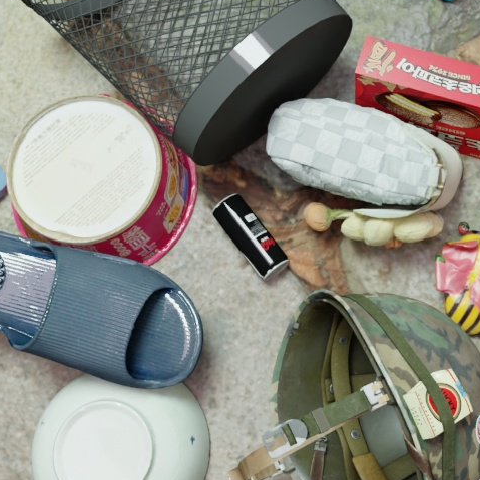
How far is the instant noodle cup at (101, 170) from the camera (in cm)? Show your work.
Endpoints: (6, 176), (197, 176)
Actual span ≈ 17.5 cm
Apparent span = 197 - 6 = 191 px
Focal length ≈ 920 px
Depth = focal length * actual span / apparent span = 920 * 17.5 / 191 = 84.3 cm
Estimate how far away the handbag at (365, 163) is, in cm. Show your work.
Endpoints: (265, 143), (457, 193)
Actual span ≈ 17.9 cm
Apparent span = sqrt((457 - 265)^2 + (193 - 143)^2) = 198 px
Depth = focal length * actual span / apparent span = 920 * 17.9 / 198 = 83.2 cm
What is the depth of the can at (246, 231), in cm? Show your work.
Endpoints: (222, 200), (277, 272)
Actual span ≈ 8.4 cm
Apparent span = sqrt((277 - 222)^2 + (272 - 200)^2) = 91 px
Depth = focal length * actual span / apparent span = 920 * 8.4 / 91 = 84.9 cm
